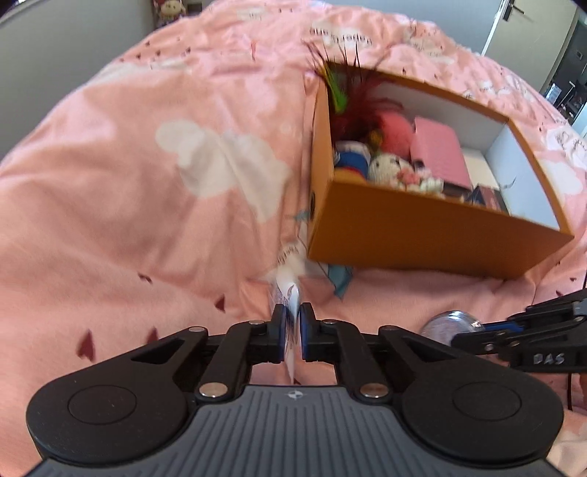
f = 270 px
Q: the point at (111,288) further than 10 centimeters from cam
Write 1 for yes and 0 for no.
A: 1
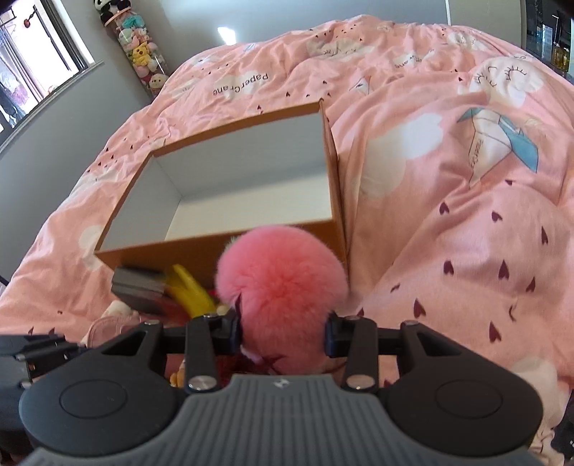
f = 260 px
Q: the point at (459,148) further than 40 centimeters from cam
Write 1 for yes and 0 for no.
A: 0
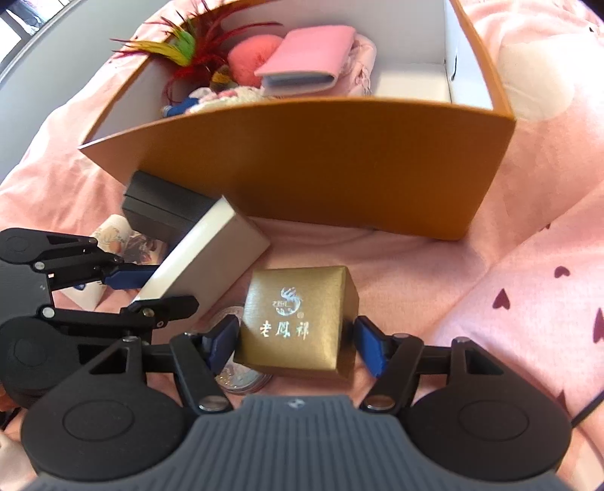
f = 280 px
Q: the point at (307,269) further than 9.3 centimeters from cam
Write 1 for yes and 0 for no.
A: 1
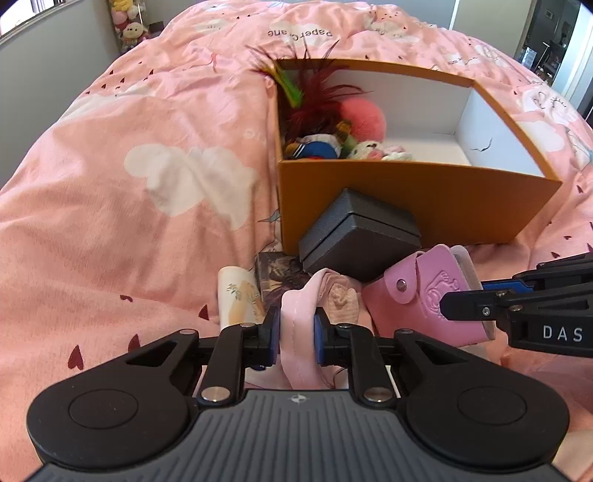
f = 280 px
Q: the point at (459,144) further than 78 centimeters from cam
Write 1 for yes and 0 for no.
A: 0
